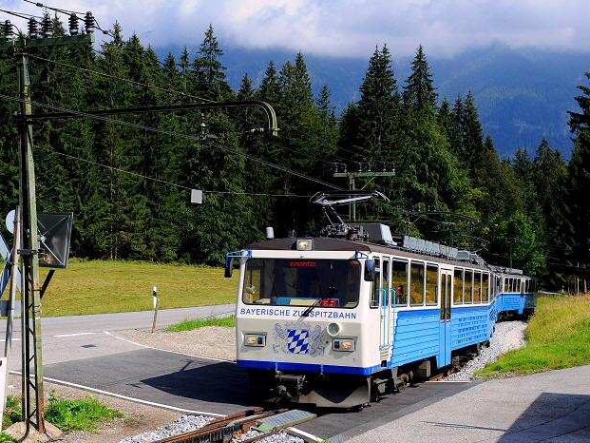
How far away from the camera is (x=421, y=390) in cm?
1619

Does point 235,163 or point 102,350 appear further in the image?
point 235,163

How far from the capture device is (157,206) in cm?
7346

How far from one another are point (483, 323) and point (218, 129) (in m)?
51.5

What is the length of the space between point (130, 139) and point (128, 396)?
6008 centimetres

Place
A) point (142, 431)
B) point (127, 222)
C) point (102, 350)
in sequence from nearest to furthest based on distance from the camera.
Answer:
point (142, 431)
point (102, 350)
point (127, 222)

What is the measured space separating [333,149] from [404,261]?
64445 millimetres

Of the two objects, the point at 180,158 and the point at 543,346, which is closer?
the point at 543,346

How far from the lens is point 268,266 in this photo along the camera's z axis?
532 inches

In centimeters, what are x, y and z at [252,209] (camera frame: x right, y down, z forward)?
(-448, -124, 7934)

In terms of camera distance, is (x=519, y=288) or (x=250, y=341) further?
(x=519, y=288)

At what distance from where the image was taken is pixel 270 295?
13413 mm

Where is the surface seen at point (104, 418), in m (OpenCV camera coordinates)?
(-3.06, 3.16, 12.10)

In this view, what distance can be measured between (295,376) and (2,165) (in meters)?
52.1

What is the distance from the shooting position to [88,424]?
11610 millimetres

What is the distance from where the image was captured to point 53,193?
6184 cm

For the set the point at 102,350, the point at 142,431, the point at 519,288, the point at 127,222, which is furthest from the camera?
the point at 127,222

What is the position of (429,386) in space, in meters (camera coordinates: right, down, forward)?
(2.97, 3.63, 16.82)

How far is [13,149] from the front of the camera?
6003 cm

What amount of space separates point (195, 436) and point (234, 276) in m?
58.1

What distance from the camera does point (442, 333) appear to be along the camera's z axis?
17502 mm

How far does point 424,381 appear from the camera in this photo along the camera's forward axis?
17668mm

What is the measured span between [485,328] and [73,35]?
16.1 m
